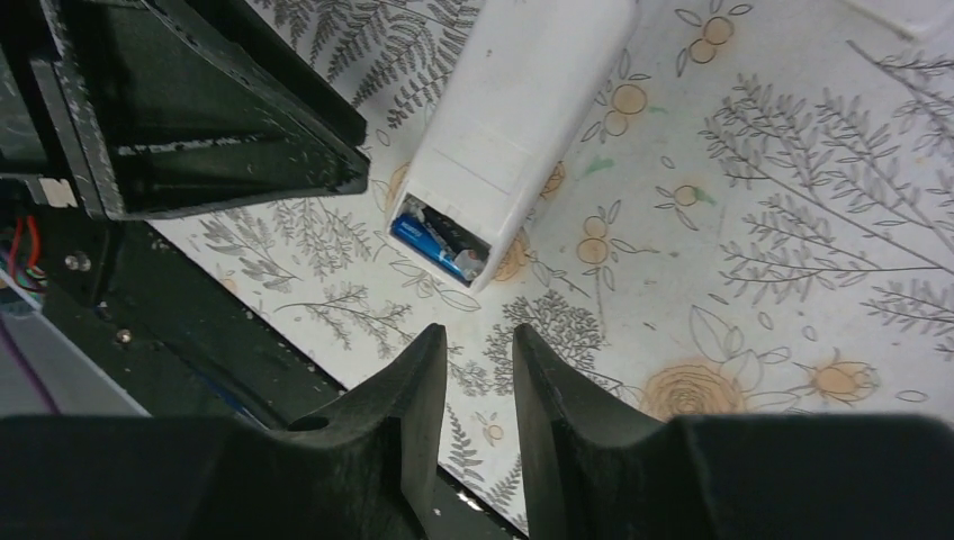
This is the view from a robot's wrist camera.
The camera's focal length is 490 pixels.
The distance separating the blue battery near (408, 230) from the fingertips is 84mm.
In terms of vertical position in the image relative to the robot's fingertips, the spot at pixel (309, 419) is further down.
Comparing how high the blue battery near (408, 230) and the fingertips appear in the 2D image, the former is higher.
